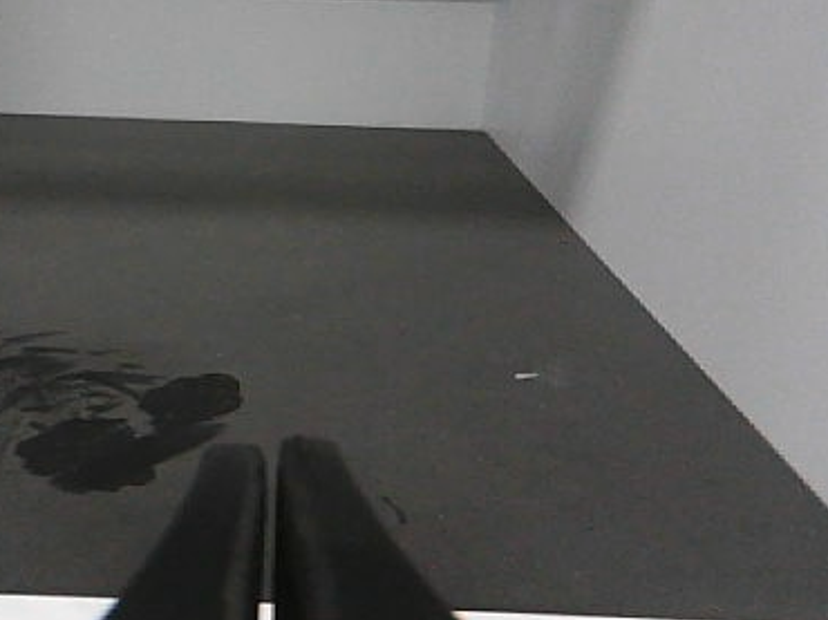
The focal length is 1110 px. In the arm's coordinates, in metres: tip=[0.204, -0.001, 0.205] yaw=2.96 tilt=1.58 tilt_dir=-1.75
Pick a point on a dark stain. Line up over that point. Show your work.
Dark stain: pixel (126, 428)
Where the gripper would land: below the image
Error right in the image ≈ -0.044 m
Error up in the image ≈ 0.258 m
Image right, in the arm's axes = (cos(yaw), sin(yaw)) = (cos(2.96), sin(2.96)) = (-0.984, 0.181)
Image up, in the arm's axes = (-sin(yaw), cos(yaw)) = (-0.181, -0.984)
Move = error right × image right + error up × image up = -0.044 × (-0.984, 0.181) + 0.258 × (-0.181, -0.984) = (-0.003, -0.262) m
Goal = tip + move = (0.204, -0.001) + (-0.003, -0.262) = (0.201, -0.263) m
Distance to move = √((-0.003)² + (-0.262)²) = 0.262 m
Already lined up (within 0.02 m)? 0.262 ≥ 0.02, so no
